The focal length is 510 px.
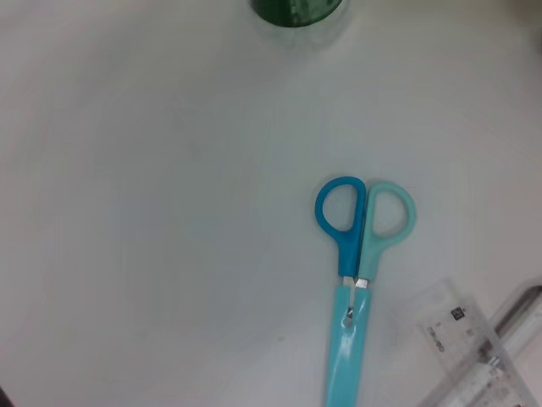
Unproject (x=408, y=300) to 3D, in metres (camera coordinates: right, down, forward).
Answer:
(0.066, 0.048, 0.260)

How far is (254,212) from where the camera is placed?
28.4 centimetres

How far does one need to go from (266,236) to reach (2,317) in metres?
0.158

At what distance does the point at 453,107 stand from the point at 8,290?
0.889ft

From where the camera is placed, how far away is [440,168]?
274 millimetres

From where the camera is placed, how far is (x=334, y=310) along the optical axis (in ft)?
0.858

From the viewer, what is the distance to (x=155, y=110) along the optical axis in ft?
1.017

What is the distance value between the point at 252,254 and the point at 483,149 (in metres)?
0.134

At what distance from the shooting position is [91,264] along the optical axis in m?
0.292

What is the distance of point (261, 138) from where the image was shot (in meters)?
0.294

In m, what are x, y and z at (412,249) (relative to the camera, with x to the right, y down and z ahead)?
(0.070, 0.023, 0.265)

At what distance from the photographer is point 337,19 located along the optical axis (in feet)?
1.003

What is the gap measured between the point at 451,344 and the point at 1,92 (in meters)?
0.307

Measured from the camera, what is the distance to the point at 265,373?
0.862 ft

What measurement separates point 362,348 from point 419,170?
0.098 m

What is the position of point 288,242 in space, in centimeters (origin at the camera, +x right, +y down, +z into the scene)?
(0.6, 2.0, 27.7)

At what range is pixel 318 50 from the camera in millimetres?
303

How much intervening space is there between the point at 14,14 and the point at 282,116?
202mm
